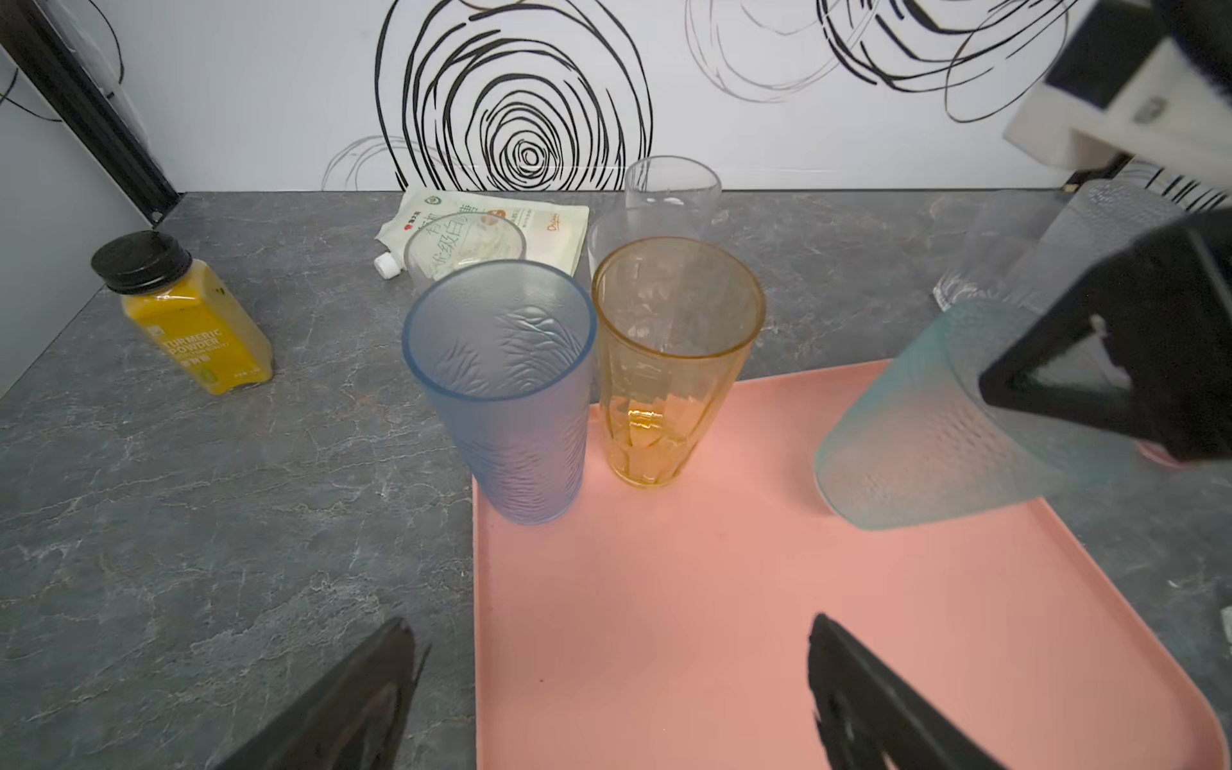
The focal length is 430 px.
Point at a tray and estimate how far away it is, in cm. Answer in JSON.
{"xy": [647, 605], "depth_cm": 25.7}
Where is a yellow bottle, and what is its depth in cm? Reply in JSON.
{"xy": [181, 306], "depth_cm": 27.5}
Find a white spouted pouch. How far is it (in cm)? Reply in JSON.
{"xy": [554, 226], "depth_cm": 44.7}
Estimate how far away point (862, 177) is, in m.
0.583
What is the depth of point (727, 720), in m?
0.227
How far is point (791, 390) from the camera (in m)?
0.355
